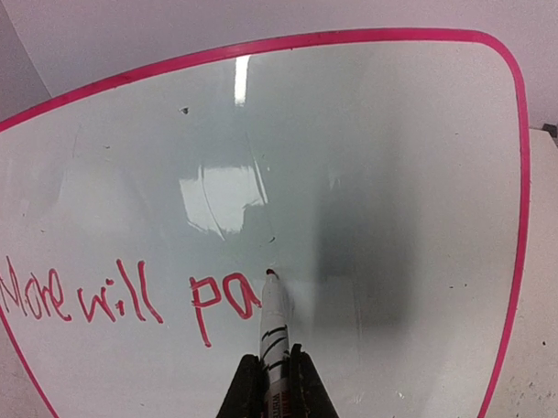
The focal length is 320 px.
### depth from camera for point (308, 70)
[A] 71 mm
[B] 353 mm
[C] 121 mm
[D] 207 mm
C

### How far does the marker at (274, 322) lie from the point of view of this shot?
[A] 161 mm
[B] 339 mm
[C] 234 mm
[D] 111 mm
D

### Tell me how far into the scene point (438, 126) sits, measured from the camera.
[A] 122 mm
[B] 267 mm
A

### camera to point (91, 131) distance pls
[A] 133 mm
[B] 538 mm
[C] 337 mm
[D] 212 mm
A

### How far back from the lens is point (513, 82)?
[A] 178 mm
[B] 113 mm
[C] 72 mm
B

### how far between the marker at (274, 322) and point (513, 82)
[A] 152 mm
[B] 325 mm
A

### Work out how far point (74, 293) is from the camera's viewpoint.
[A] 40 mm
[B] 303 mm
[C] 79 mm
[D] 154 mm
D

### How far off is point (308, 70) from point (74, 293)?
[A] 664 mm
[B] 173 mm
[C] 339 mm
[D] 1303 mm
B

